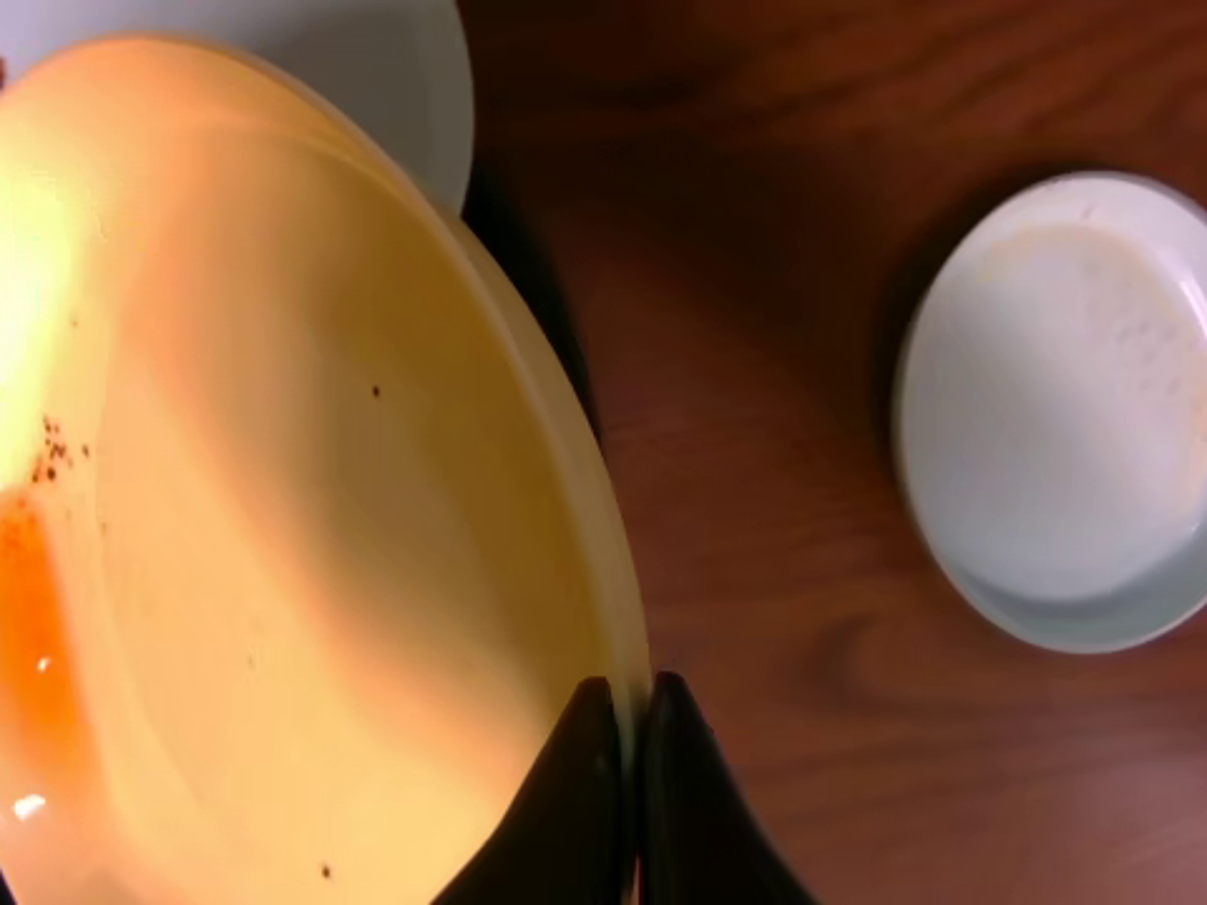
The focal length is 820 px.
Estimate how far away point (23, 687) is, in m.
0.160
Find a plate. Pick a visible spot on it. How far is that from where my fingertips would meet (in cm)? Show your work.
Where the fingertips would meet: pixel (619, 748), depth ≈ 9.5 cm
Plate: pixel (1090, 418), depth ≈ 34.0 cm
Ahead = object depth − fingertip depth = 34.0 − 9.5 = 24.5 cm
Right of the fingertips ≈ 19.7 cm
Down from the fingertips ≈ -4.8 cm
Straight-line distance = √(ahead² + right² + down²) = √(24.5² + 19.7² + (-4.8)²) = 31.8 cm
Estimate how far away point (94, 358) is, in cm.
14.9
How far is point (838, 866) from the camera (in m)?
0.314
